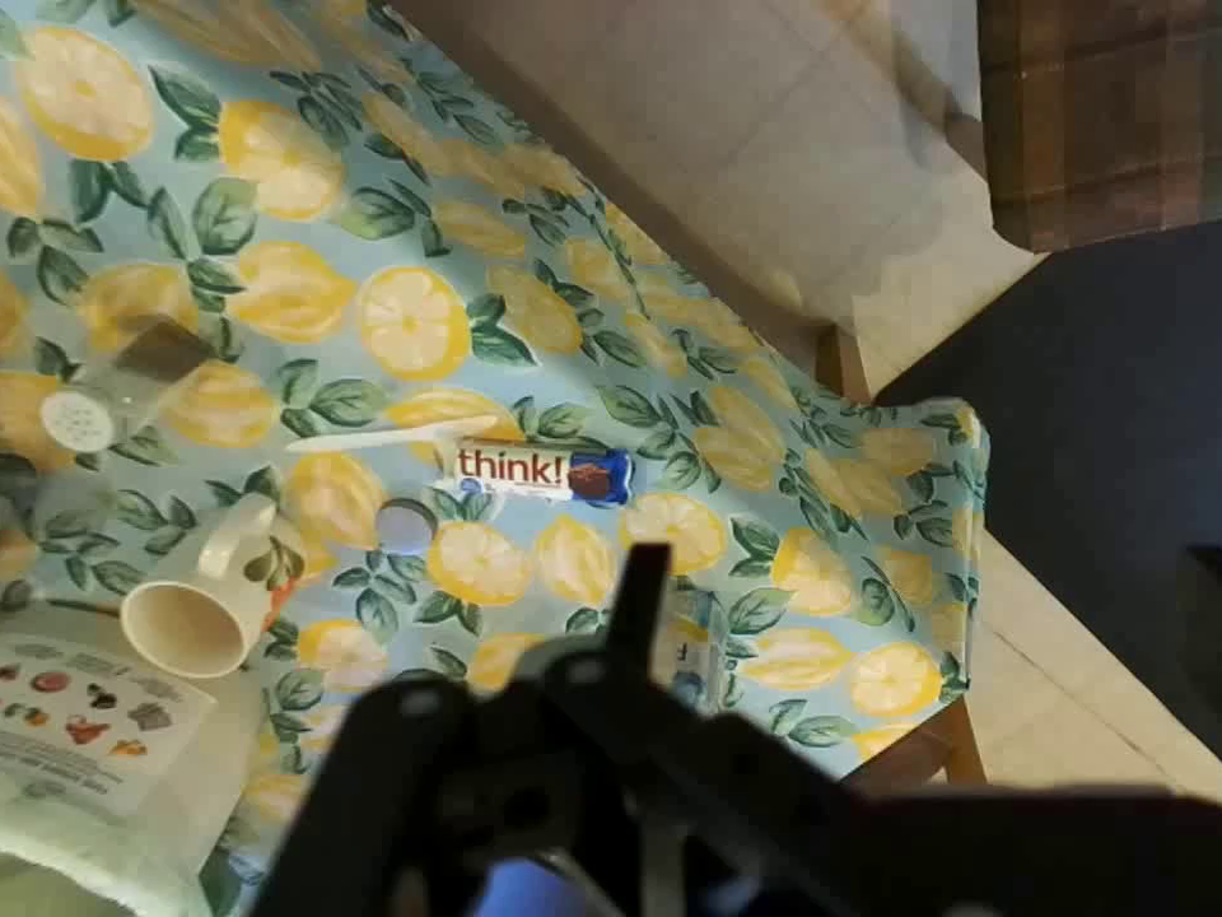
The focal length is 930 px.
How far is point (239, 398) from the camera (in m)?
0.64
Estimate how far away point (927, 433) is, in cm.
101.9
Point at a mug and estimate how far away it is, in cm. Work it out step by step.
Location: (196, 609)
Opposite edges: (175, 546), (260, 632)
Apparent size = √((260 - 175)² + (632 - 546)²) = 121 px
Physical size ≈ 8.2 cm
Distance from the camera = focal length × physical size / apparent size = 930 × 8.2 / 121 = 63.0 cm
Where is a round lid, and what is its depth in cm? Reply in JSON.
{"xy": [78, 418], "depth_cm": 55.1}
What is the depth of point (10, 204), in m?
0.57
